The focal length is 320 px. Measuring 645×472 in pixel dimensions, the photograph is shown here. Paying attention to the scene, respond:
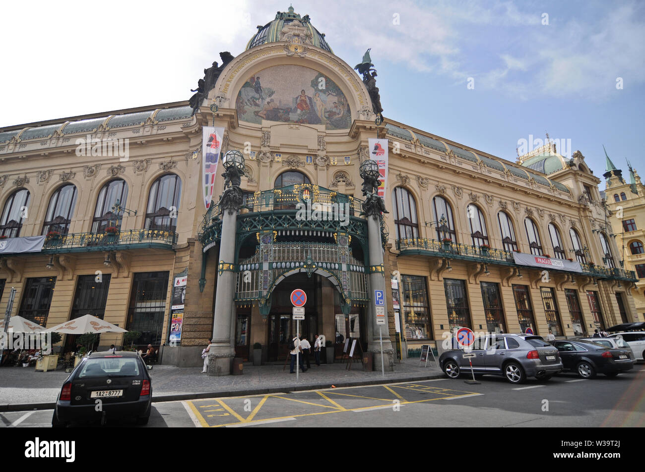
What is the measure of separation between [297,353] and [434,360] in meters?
8.47

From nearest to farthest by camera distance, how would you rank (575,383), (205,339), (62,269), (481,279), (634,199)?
1. (575,383)
2. (205,339)
3. (62,269)
4. (481,279)
5. (634,199)

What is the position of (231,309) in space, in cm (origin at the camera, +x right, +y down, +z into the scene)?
(-423, 343, 1505)

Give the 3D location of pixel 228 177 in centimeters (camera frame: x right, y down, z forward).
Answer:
(-480, -301, 1653)

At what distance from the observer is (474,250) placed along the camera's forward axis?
2550cm

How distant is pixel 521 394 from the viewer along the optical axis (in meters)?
9.12

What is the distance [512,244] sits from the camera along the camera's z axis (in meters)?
30.0

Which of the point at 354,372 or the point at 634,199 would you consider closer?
the point at 354,372

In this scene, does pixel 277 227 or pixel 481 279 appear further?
pixel 481 279

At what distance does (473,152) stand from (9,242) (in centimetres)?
3840

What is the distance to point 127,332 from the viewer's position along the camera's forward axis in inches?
710

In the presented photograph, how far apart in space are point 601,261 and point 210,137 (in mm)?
42000

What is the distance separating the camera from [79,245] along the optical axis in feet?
69.4

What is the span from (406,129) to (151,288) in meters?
23.7

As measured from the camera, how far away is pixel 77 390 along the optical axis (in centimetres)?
589

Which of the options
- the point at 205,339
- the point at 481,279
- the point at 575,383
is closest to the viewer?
the point at 575,383

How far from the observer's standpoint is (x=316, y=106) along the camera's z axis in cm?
2430

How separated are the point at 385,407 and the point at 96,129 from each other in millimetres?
28003

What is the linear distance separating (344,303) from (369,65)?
20.3 meters

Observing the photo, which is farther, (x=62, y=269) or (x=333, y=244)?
(x=62, y=269)

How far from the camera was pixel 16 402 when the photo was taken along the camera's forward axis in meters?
8.30

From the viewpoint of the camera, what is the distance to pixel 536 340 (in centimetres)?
1162

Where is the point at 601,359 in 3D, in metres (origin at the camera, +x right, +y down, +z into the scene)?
(10.35, 4.60, 11.94)
